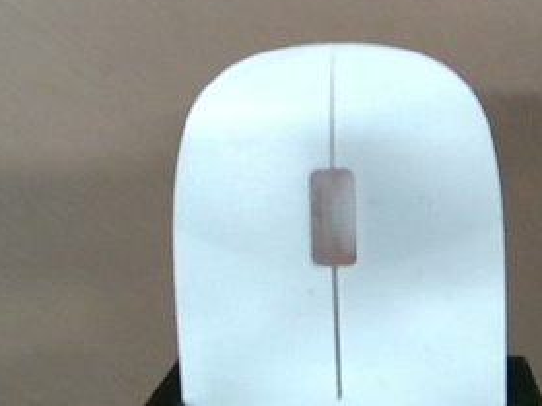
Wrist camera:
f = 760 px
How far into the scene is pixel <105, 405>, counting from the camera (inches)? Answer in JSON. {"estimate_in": 8.9}
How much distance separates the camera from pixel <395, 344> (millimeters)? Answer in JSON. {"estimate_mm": 128}
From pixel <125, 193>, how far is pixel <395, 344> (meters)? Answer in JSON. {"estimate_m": 0.111}
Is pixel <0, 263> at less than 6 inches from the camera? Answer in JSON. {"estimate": false}
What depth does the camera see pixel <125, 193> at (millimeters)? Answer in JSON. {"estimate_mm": 217}
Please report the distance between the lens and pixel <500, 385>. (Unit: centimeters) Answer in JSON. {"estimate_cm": 12.8}
